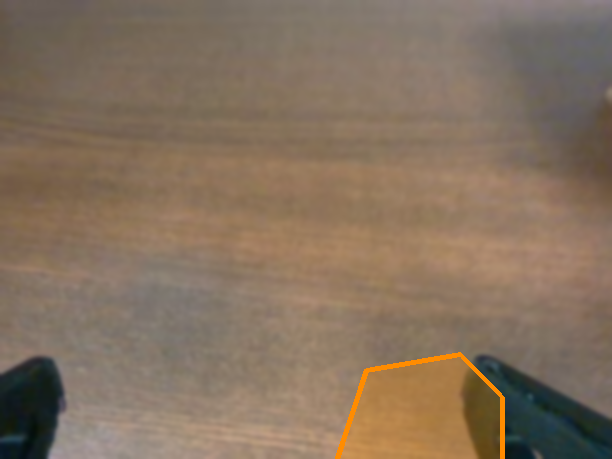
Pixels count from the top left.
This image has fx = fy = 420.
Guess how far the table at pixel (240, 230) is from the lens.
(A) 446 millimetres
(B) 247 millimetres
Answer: (B) 247 millimetres
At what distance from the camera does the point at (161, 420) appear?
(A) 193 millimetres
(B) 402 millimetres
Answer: (A) 193 millimetres
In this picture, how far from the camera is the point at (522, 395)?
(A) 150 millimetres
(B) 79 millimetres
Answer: (B) 79 millimetres
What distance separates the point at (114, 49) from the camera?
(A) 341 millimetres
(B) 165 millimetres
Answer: (A) 341 millimetres
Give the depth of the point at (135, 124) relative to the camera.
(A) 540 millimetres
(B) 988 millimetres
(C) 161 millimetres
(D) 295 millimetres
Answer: (D) 295 millimetres
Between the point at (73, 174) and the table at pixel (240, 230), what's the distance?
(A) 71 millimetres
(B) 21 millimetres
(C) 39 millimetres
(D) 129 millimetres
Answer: (D) 129 millimetres
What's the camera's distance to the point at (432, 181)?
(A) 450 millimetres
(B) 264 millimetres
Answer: (B) 264 millimetres
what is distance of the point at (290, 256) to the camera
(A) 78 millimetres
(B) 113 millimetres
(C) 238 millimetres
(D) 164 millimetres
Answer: (C) 238 millimetres
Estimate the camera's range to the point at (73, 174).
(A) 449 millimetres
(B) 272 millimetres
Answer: (B) 272 millimetres
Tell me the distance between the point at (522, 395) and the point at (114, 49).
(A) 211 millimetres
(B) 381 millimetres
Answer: (B) 381 millimetres
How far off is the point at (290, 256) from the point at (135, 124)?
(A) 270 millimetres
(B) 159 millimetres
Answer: (B) 159 millimetres
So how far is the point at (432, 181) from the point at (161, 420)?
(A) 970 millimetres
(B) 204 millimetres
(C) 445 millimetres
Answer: (B) 204 millimetres
